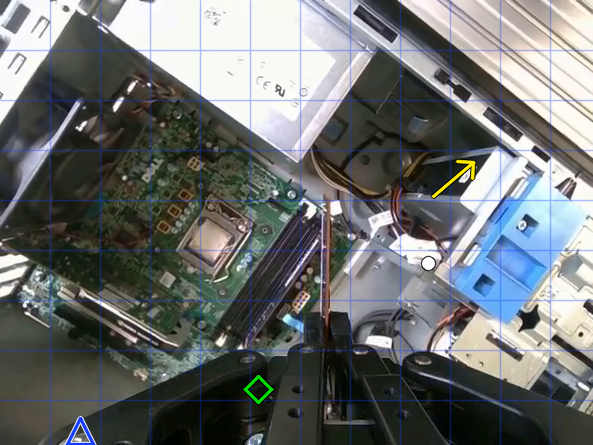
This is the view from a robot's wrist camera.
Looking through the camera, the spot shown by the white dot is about 247 mm away.
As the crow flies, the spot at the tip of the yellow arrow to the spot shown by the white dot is 72 mm.
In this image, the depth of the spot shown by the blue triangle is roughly 76 mm.
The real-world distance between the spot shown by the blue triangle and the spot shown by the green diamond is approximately 46 mm.
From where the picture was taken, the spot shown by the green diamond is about 106 mm away.
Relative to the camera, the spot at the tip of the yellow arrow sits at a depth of 235 mm.
